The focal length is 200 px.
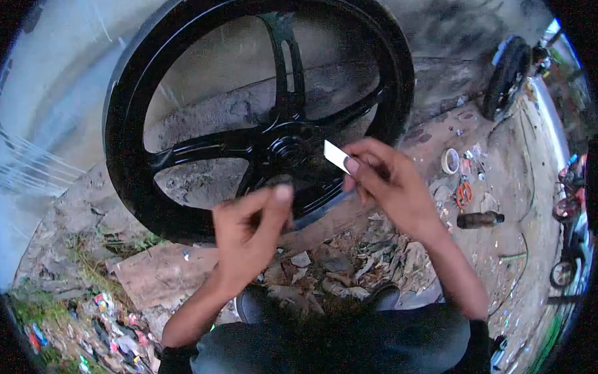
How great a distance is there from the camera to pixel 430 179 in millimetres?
638

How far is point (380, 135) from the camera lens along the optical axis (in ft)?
1.13

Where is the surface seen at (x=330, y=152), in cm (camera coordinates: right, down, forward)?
(3.8, -4.1, 23.6)

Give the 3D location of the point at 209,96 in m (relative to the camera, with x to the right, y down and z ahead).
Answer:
(-0.155, -0.157, 0.302)

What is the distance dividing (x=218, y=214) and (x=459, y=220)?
877mm

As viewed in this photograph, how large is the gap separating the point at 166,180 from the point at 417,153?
0.75 meters

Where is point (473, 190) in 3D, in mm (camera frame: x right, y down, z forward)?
(791, 20, 662)

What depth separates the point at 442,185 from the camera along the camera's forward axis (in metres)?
0.63

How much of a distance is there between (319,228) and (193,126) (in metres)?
0.41

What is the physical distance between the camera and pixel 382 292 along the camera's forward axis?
56.5 cm

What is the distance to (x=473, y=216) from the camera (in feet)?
2.10

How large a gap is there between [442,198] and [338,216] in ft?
1.46

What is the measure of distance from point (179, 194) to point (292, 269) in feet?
1.23

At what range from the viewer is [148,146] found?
11.21 inches

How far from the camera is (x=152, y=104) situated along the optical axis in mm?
268

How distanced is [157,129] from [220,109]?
0.401ft

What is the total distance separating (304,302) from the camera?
533mm

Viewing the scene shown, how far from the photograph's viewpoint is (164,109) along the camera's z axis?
28.0 centimetres
